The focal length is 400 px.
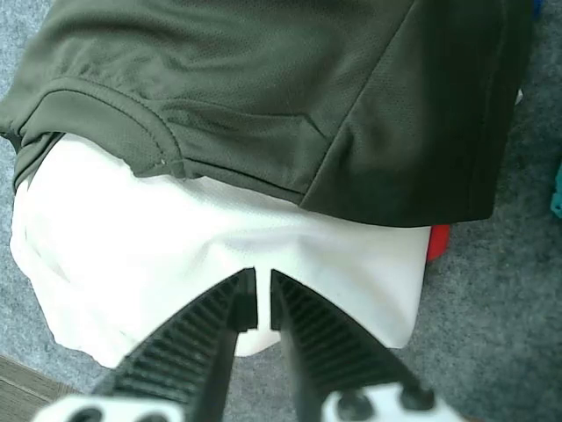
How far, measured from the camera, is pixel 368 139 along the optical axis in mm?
160

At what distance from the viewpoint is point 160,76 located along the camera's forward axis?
0.551 feet

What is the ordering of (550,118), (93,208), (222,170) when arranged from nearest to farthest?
(222,170) < (93,208) < (550,118)

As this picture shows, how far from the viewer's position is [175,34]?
6.58 inches

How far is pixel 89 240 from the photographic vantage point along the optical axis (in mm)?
175

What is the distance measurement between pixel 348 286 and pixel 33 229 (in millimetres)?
154

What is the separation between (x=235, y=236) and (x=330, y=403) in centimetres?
9.1

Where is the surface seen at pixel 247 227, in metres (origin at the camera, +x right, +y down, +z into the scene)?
(-0.013, 0.006, 0.160)

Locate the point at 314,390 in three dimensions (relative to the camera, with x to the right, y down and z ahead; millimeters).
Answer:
(7, 37, 82)

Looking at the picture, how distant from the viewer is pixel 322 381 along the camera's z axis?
0.08 metres

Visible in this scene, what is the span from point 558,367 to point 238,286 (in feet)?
0.71

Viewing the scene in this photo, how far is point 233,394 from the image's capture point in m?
0.27

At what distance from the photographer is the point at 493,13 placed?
163mm

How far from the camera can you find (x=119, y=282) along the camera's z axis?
0.17 meters

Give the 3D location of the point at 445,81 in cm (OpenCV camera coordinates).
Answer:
(6.6, -5.2, 16.0)

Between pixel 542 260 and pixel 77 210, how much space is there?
0.24 meters

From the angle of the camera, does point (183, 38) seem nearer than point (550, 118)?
Yes

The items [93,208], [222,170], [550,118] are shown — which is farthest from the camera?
[550,118]

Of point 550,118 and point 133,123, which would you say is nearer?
point 133,123

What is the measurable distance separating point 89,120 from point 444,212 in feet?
0.53

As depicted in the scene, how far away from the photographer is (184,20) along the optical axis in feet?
0.54

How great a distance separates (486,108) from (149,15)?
151 mm

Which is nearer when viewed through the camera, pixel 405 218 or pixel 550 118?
pixel 405 218
